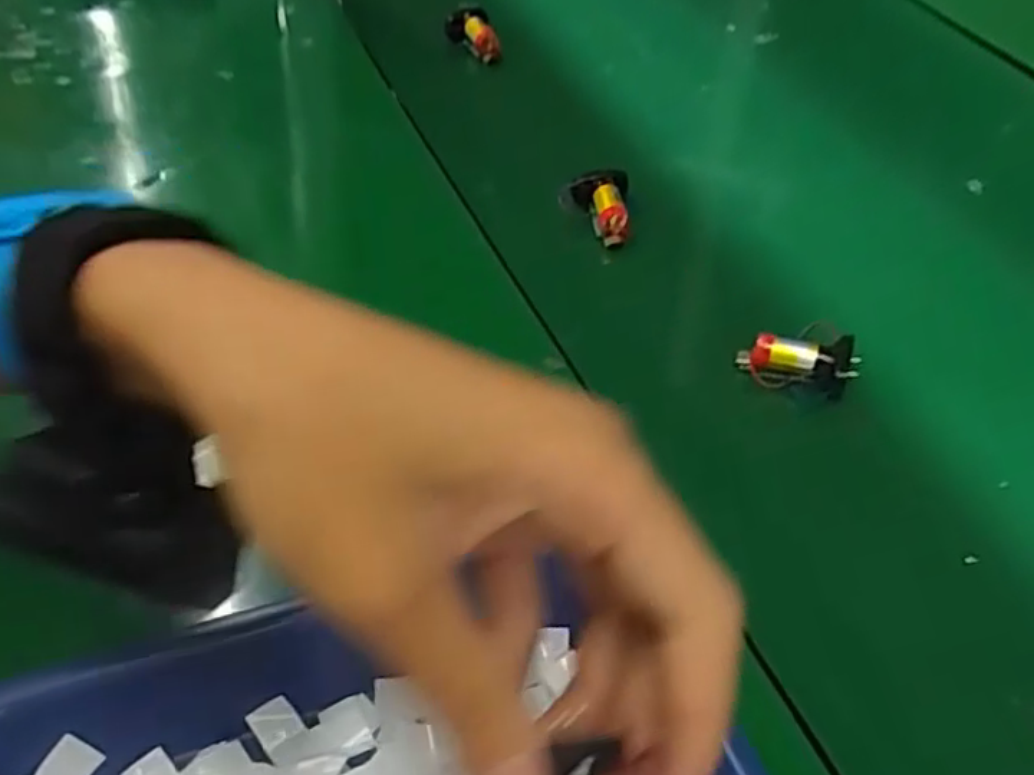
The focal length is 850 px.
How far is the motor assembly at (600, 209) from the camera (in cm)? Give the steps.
Opposite edges: (607, 170), (607, 249)
Real size ≈ 4.6 cm
Size in pixels = 249 − 170 = 79 px
Distance from the camera = focal length × real size / size in pixels = 850 × 4.6 / 79 = 49.5 cm
